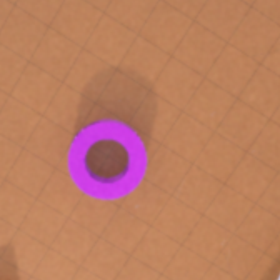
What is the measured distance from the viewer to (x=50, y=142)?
41.3 cm

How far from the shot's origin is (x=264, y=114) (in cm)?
41.9

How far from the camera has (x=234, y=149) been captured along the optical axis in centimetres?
42.1

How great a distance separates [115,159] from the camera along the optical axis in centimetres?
41.7

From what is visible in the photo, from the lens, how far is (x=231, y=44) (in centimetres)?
41.1

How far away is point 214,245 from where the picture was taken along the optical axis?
1.413 feet
